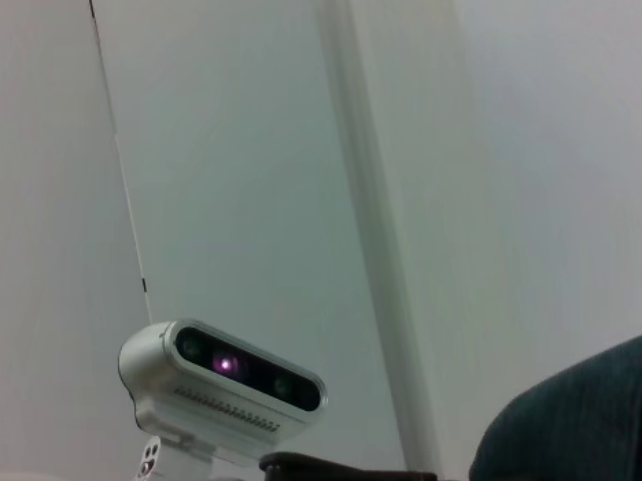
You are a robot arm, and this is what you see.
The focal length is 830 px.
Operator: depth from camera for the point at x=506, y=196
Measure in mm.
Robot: 920 mm
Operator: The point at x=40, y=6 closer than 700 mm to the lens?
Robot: No
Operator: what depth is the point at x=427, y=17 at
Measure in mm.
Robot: 1067 mm
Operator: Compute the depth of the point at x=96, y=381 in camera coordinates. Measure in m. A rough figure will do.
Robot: 1.35 m
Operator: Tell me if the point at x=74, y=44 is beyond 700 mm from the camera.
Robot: Yes
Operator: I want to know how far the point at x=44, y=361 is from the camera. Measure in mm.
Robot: 1345 mm
